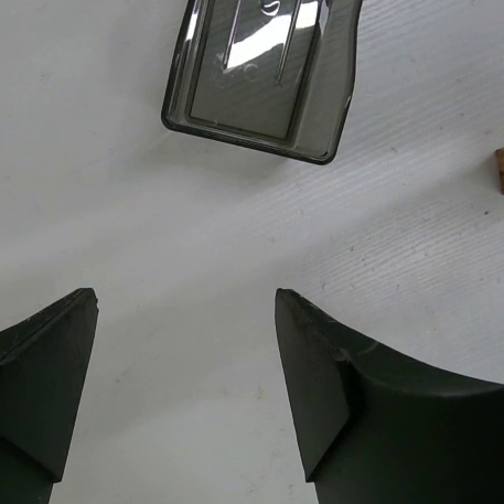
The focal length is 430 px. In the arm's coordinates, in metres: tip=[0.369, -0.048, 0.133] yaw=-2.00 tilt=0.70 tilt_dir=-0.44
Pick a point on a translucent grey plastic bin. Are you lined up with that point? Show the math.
Translucent grey plastic bin: pixel (268, 63)
Where the gripper would land, going straight down: (188, 241)
Gap right in the image ≈ 0.046 m
Gap up in the image ≈ 0.103 m
Image right, in the arm's axes = (cos(yaw), sin(yaw)) = (cos(-2.00), sin(-2.00)) = (-0.416, -0.909)
Image up, in the arm's axes = (-sin(yaw), cos(yaw)) = (0.909, -0.416)
Move = gap right · image right + gap up · image up = 0.046 · (-0.416, -0.909) + 0.103 · (0.909, -0.416) = (0.074, -0.085) m
Goal = tip + move = (0.369, -0.048) + (0.074, -0.085) = (0.443, -0.133) m
Distance to move = √(0.074² + (-0.085)²) = 0.113 m
Lined up (within 0.02 m)? 0.113 ≥ 0.02, so no
